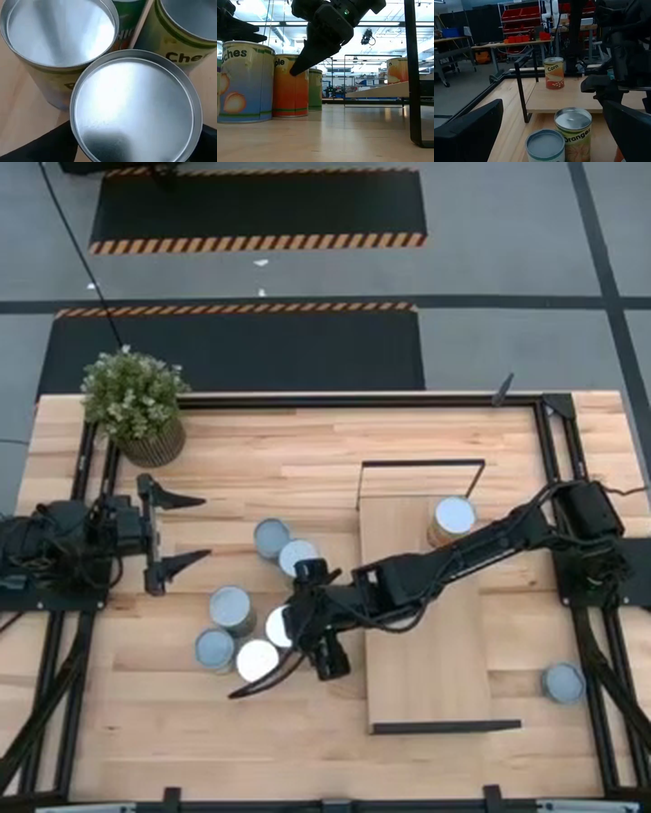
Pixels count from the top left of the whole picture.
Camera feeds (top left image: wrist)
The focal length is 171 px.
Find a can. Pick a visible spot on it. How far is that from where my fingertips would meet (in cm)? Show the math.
Where the fingertips would meet: at (132, 124), depth ≈ 10.9 cm
Can: at (136, 113), depth ≈ 8.6 cm
Ahead = object depth - fingertip depth = 8.6 - 10.9 = -2.3 cm
Right of the fingertips ≈ 0.0 cm
Down from the fingertips ≈ -0.9 cm
Straight-line distance = sqrt(ahead^2 + right^2 + down^2) = sqrt((-2.3)^2 + 0.0^2 + (-0.9)^2) = 2.5 cm
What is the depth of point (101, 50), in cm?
9.8
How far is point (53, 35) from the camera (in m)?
0.096
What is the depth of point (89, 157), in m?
0.076
